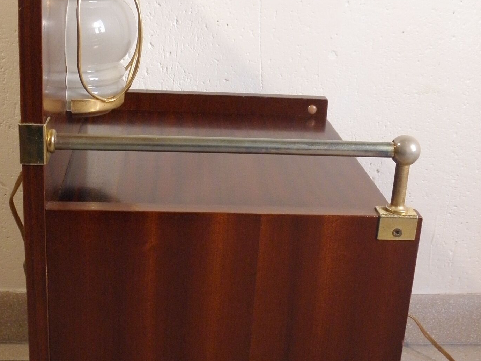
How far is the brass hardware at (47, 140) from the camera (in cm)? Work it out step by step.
Endpoints: (13, 183), (408, 181)
Physical size ≈ 30.5 cm
Size in pixels = √((408 - 13)² + (183 - 181)²) = 395 px
Focal length ≈ 770 px
Distance from the camera = focal length · physical size / size in pixels = 770 · 30.5 / 395 = 59.5 cm
